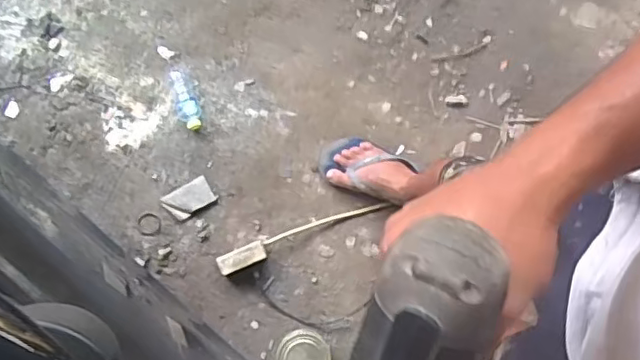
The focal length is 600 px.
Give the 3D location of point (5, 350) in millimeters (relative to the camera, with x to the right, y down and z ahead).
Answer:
(-136, 74, 258)

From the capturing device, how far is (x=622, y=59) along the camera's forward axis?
1.136 feet

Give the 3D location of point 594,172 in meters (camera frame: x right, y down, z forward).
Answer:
(0.152, -0.004, 0.329)

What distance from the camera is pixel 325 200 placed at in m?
1.32

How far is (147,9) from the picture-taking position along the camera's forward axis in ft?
4.72

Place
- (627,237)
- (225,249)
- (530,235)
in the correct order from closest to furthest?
(530,235) → (627,237) → (225,249)

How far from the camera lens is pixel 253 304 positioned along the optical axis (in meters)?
1.28

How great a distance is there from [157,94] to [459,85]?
0.71 meters

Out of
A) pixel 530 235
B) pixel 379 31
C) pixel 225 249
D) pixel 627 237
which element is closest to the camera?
pixel 530 235

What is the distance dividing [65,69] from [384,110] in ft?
2.46

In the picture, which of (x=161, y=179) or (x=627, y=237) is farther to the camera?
(x=161, y=179)

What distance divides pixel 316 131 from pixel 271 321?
1.427 feet

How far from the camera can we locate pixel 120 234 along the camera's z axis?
132.3 cm

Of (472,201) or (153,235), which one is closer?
(472,201)

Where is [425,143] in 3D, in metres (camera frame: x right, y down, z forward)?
(0.240, -0.083, 1.357)

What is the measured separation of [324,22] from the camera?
1.46 meters

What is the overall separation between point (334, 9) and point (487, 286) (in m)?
1.29

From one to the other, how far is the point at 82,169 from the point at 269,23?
1.834 feet

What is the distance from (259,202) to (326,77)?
34.0 centimetres

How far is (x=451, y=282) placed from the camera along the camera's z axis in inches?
10.47

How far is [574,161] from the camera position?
0.33 meters

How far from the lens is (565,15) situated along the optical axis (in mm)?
1450

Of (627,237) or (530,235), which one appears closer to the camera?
(530,235)
